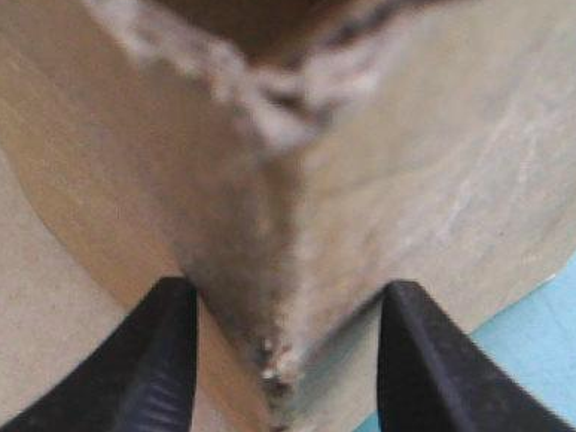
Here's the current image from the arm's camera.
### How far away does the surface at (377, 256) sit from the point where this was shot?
10.8 cm

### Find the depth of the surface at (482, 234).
13.7 cm

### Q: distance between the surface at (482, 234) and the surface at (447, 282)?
1.6 cm

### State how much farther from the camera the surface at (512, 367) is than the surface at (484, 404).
14.3 cm

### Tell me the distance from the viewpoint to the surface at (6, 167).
24.7 cm

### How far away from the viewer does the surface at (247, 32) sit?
26.0 cm

